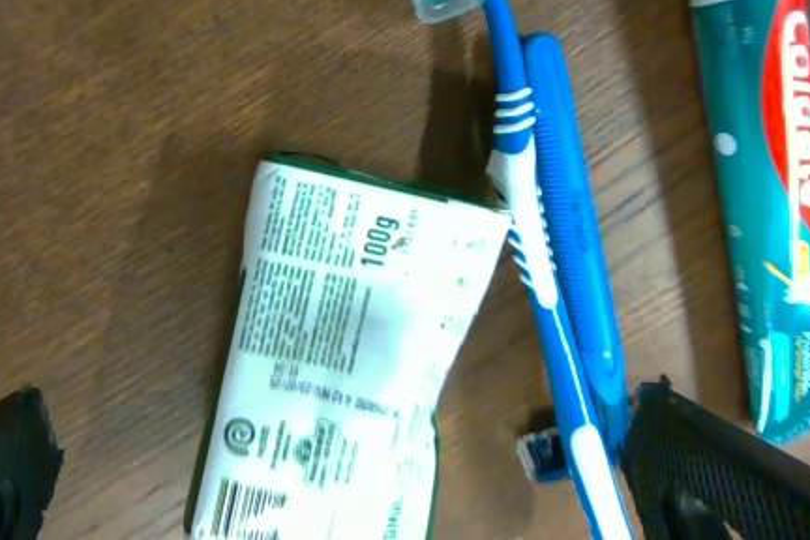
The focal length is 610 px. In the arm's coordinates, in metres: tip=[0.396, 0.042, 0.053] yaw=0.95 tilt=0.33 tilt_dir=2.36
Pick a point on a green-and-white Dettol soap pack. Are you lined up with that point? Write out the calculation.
Green-and-white Dettol soap pack: at (370, 250)
Where the gripper would land: (332, 345)
Error right in the image ≈ 0.008 m
Error up in the image ≈ 0.020 m
Image right, in the arm's axes = (cos(yaw), sin(yaw)) = (cos(0.95), sin(0.95)) = (0.582, 0.813)
Image up, in the arm's axes = (-sin(yaw), cos(yaw)) = (-0.813, 0.582)
Move = error right × image right + error up × image up = 0.008 × (0.582, 0.813) + 0.020 × (-0.813, 0.582) = (-0.012, 0.018) m
Goal = tip + move = (0.396, 0.042) + (-0.012, 0.018) = (0.384, 0.060) m
Distance to move = √((-0.012)² + 0.018²) = 0.022 m
Lined up (within 0.02 m)? 0.022 ≥ 0.02, so no
